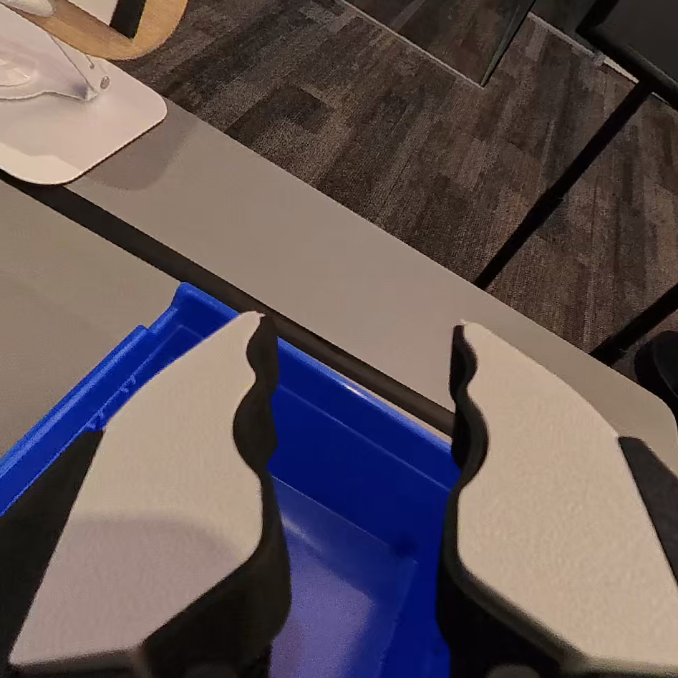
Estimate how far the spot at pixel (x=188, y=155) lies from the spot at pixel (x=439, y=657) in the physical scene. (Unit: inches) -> About 16.9 inches
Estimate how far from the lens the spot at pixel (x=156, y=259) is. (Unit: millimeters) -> About 429 millimeters
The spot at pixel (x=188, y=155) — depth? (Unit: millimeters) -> About 508 millimeters
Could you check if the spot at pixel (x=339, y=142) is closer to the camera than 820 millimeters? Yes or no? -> No
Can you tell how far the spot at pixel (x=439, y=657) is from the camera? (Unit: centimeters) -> About 26.8 centimeters
